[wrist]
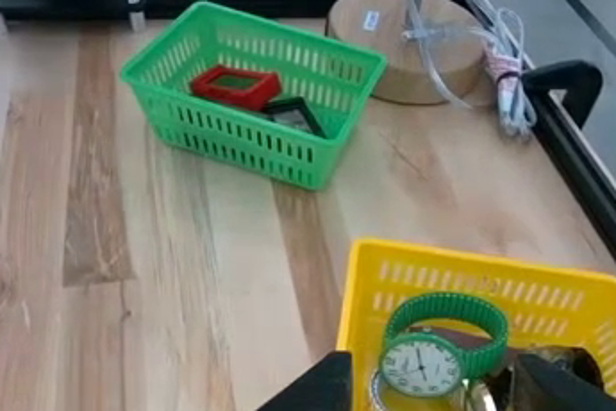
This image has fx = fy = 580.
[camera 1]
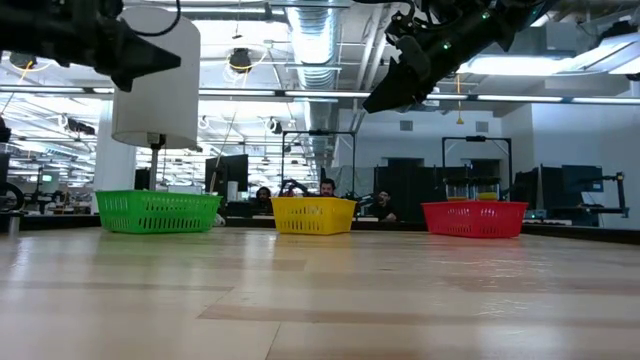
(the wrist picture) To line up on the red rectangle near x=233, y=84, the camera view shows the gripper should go up.
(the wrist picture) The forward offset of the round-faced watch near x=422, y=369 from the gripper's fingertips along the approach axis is 16.1 centimetres.
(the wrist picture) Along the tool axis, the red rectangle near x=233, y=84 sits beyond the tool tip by 35.2 centimetres.
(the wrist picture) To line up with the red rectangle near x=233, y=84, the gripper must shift left.
